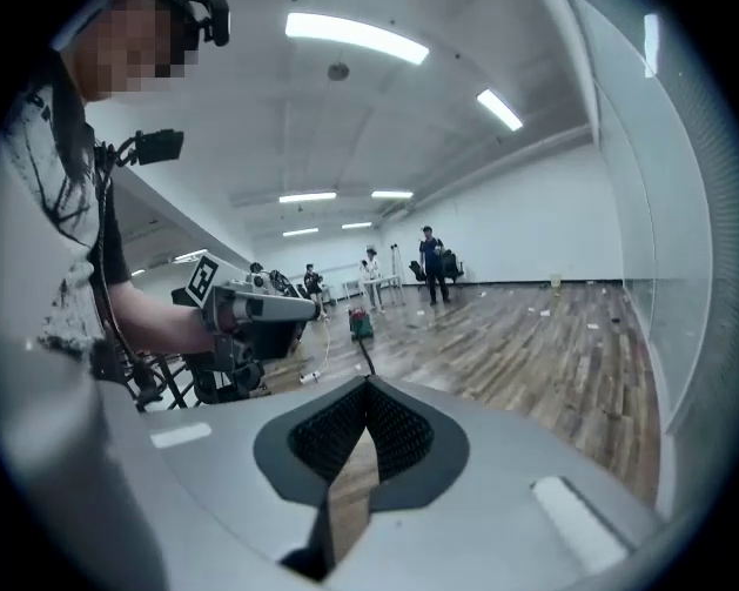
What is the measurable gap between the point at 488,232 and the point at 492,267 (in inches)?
35.66

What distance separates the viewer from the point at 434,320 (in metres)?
2.863

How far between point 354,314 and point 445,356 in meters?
1.497

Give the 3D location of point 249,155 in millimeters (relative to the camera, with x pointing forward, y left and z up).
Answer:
(2426, 2270, 2637)

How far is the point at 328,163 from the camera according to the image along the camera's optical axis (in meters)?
3.461

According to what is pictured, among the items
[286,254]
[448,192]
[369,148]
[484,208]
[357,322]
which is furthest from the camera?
[286,254]

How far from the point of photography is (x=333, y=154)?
10.456 feet

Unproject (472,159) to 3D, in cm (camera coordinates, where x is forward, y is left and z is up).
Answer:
(330.4, -252.8, 330.3)

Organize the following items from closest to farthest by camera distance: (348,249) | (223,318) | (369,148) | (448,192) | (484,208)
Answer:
(223,318), (369,148), (484,208), (448,192), (348,249)

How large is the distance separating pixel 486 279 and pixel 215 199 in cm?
644.3

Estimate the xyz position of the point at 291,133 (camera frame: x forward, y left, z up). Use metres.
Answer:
(2.306, 1.370, 2.861)

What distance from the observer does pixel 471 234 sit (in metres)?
4.278

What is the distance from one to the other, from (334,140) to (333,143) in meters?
0.099

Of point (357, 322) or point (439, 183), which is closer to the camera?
point (357, 322)

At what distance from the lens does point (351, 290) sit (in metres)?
6.579

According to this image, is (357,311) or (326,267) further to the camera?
(326,267)

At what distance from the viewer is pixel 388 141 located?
3100mm

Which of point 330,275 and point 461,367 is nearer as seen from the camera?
point 461,367

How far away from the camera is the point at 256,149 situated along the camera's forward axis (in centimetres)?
236.8

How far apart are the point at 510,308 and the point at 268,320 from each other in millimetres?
3263

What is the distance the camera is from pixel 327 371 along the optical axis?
193.1 cm

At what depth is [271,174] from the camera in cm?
320.8

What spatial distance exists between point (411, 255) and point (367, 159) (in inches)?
151.77
